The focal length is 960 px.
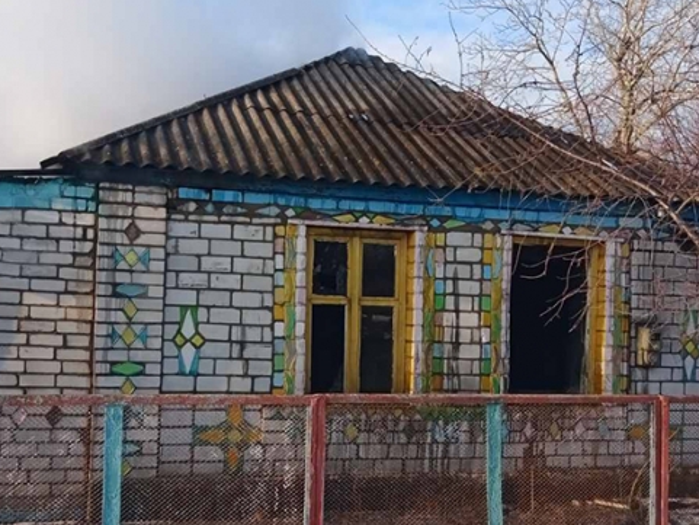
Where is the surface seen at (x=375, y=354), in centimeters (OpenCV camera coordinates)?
(25, 89, 929)

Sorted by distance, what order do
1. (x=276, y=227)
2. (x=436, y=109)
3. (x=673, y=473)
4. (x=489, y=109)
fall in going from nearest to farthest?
(x=673, y=473) < (x=489, y=109) < (x=276, y=227) < (x=436, y=109)

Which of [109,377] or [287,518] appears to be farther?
[109,377]

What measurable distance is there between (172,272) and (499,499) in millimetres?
4262

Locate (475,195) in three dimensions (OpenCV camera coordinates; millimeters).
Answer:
(1207, -637, 9266)

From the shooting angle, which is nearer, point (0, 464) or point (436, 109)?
point (0, 464)

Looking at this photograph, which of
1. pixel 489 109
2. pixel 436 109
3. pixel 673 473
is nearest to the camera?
pixel 673 473

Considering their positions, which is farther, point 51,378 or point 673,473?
point 51,378

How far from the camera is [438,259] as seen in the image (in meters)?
9.20

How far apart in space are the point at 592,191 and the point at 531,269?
1.56 m

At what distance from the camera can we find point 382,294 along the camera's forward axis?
926cm

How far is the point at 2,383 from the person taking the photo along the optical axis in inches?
315

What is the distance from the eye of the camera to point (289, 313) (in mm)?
8755

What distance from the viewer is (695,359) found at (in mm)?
10084

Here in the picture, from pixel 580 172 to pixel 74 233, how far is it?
4.97 meters

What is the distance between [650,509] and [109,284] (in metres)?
4.83

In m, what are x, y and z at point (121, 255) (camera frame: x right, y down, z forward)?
(-1.98, -0.06, 8.25)

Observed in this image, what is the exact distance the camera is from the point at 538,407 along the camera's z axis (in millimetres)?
5380

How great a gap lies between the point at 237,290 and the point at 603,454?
3.95 m

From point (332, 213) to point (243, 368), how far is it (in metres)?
1.66

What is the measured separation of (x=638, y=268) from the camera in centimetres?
992

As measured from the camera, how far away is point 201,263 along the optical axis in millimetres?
8516

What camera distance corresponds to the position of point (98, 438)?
664cm
